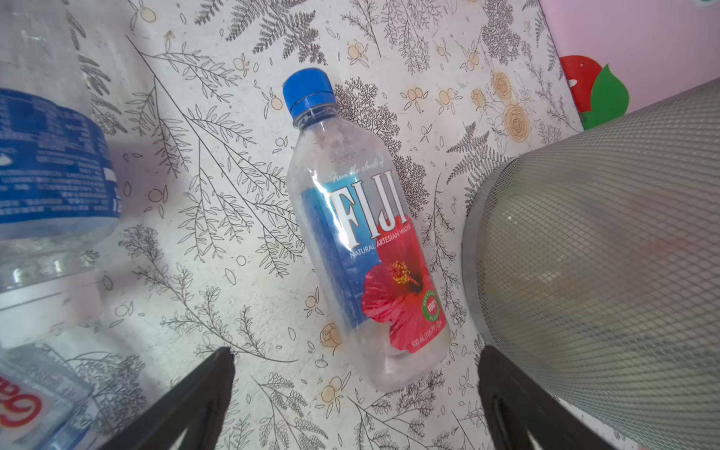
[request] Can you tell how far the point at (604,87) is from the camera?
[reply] About 328 mm from the camera.
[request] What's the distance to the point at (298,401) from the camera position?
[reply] It's 177 mm away.
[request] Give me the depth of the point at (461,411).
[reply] I'd estimate 227 mm.
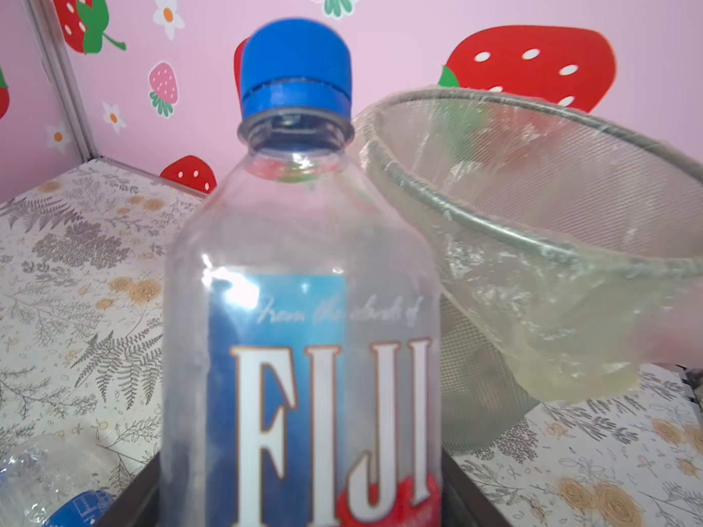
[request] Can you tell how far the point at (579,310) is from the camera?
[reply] About 207 mm from the camera.
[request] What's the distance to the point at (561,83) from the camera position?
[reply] It's 443 mm away.
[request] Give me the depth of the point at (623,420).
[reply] I'd estimate 476 mm.
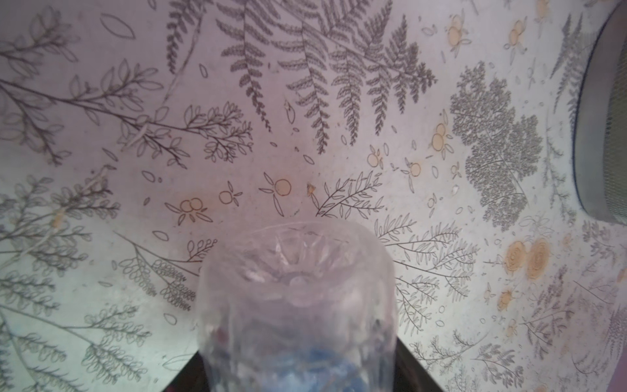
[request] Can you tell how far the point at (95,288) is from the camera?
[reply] About 88 mm from the camera.
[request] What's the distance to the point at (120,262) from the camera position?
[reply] It's 90 mm away.
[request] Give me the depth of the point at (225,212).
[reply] I'd estimate 101 mm.
